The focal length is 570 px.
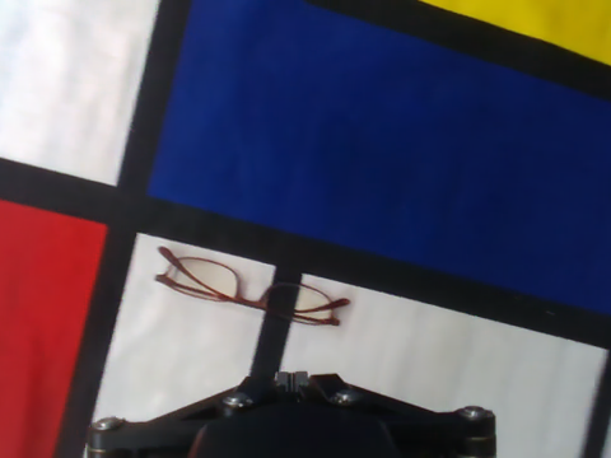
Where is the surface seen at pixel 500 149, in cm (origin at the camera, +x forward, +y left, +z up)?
(42.9, -14.5, 5.9)

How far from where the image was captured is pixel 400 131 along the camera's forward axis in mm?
417

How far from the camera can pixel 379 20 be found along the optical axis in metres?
0.411

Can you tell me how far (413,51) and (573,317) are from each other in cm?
23.6

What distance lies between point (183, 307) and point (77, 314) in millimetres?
71

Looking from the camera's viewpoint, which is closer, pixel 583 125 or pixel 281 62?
pixel 281 62

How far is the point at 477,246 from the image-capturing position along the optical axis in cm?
43.1

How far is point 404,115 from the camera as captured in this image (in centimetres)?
41.7

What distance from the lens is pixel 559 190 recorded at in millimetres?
438

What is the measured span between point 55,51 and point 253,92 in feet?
0.433

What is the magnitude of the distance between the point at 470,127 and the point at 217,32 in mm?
194

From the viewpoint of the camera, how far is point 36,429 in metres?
0.390

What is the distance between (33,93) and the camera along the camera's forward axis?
37.7 centimetres

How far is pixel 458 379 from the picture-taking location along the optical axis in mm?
434

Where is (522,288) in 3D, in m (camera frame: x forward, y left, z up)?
(0.438, -0.164, -0.045)

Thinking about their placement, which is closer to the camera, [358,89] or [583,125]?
[358,89]

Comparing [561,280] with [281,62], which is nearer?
[281,62]

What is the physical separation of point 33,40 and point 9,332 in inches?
7.62

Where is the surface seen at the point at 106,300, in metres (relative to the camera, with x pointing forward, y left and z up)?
(0.393, 0.136, -0.049)

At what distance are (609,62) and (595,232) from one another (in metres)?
0.129

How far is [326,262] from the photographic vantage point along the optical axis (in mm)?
414
